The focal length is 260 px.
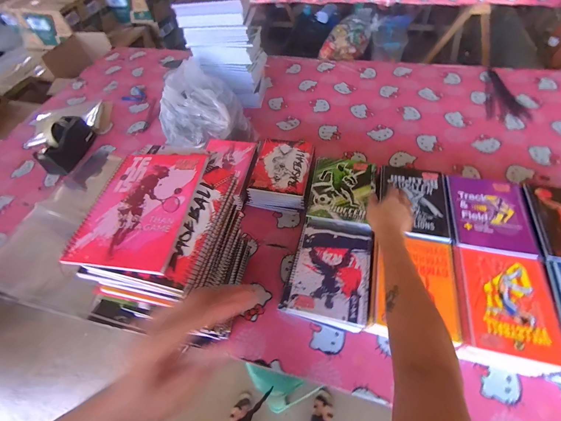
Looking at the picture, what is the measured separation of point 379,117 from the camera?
3.111 feet

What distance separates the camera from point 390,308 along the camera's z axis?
0.394 metres

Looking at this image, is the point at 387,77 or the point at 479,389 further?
the point at 387,77

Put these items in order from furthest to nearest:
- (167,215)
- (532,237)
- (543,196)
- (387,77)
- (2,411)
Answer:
1. (2,411)
2. (387,77)
3. (543,196)
4. (532,237)
5. (167,215)

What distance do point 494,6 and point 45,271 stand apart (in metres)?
2.750

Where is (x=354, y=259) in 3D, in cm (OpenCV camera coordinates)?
(16.1, 10.6, 56.5)

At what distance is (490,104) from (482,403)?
969mm

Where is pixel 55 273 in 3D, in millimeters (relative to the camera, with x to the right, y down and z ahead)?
(-639, 178, 738)

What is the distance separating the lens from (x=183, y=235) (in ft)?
1.174

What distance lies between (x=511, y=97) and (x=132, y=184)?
1.295 m

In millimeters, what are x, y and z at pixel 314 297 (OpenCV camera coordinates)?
(70, 176, 529)

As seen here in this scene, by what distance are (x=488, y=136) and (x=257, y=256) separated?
0.840 meters

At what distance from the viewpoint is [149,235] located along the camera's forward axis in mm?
355

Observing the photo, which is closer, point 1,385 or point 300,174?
point 300,174

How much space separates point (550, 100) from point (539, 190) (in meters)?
0.608

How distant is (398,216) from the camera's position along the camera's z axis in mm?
500

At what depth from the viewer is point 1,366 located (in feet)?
4.929

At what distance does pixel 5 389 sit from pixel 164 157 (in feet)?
6.556

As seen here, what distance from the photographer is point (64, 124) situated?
90.8 centimetres

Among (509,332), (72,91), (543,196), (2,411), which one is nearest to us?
(509,332)

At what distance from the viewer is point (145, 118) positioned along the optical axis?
1.092m

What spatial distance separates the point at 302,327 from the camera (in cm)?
57.4

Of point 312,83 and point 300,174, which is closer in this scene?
point 300,174
